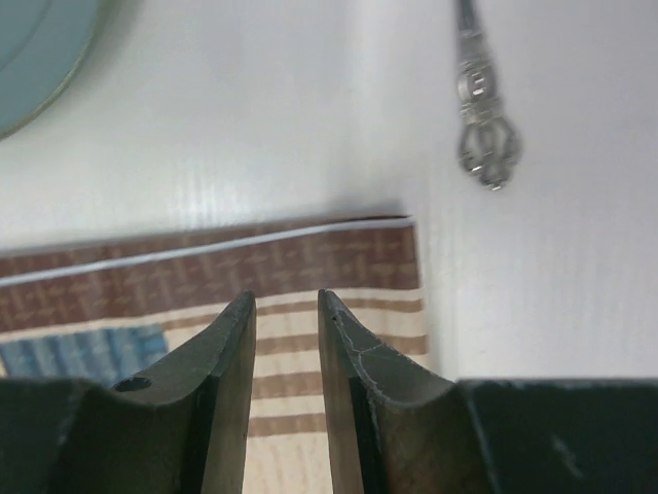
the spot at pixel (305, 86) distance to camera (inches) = 8
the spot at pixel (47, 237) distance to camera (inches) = 9
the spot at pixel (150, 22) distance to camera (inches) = 8
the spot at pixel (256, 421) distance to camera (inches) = 9
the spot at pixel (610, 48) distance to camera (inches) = 7
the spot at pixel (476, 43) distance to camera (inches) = 7
